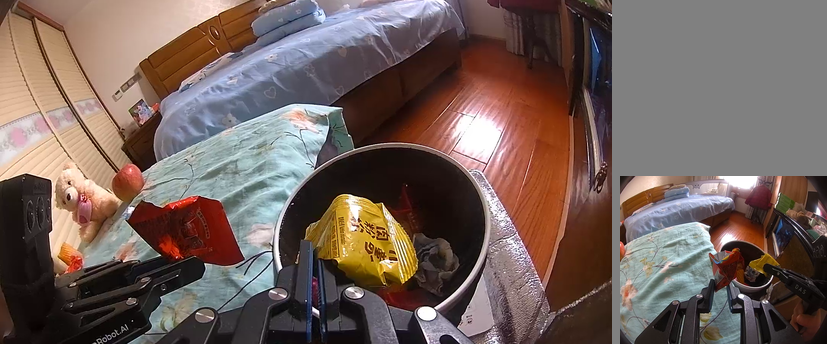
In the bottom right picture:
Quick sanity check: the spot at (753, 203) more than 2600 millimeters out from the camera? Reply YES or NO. NO
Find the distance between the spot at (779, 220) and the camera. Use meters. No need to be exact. 0.70 meters
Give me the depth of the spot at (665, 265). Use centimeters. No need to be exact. 17 centimeters
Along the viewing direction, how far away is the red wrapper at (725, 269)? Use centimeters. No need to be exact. 10 centimeters
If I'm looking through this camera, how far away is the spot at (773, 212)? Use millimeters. 956 millimeters
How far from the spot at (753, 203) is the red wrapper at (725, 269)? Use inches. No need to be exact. 86 inches
